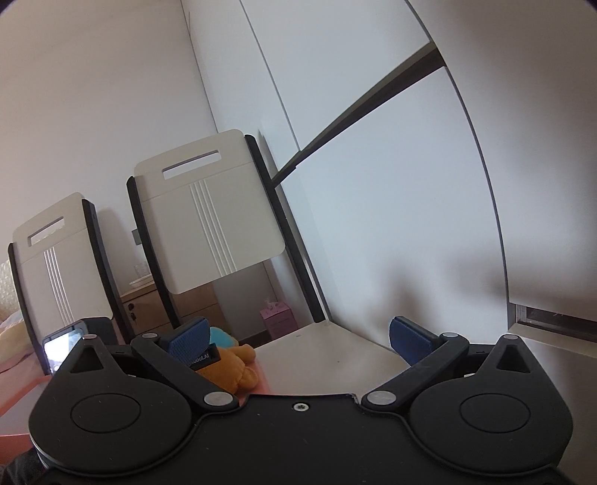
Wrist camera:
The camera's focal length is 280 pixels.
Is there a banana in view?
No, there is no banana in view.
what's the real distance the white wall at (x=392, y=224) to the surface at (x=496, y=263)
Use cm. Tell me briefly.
~13.4 cm
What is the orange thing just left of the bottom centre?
A plush toy
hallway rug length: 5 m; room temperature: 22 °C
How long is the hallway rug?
The hallway rug is 5 m long.
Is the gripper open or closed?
It is open.
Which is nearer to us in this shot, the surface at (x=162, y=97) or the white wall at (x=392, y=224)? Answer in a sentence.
The white wall at (x=392, y=224) is closer.
